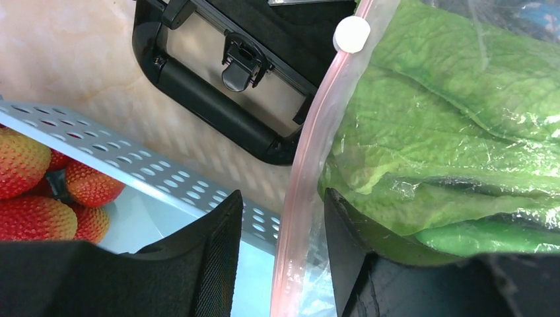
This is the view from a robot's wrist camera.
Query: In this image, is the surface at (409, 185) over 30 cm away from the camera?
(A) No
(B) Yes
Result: A
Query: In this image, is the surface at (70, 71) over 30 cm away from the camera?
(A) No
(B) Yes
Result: A
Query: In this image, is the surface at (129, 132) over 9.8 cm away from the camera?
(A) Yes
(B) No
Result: A
